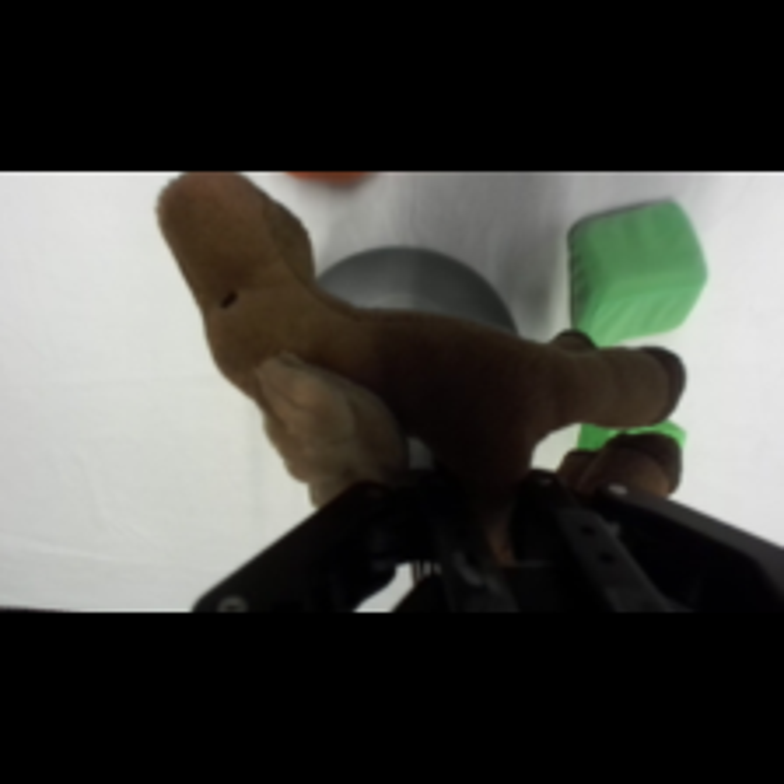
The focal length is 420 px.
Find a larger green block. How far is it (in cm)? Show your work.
Position in the image: (635, 274)
Edges: (620, 212), (650, 334)
Span in pixels = sqrt((650 - 620)**2 + (334 - 212)**2) = 126 px
Actual span ~ 9.3 cm
Depth = focal length * actual span / span in pixels = 420 * 9.3 / 126 = 31.0 cm
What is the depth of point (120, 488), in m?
0.430
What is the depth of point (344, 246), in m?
0.338
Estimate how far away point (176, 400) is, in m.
0.393
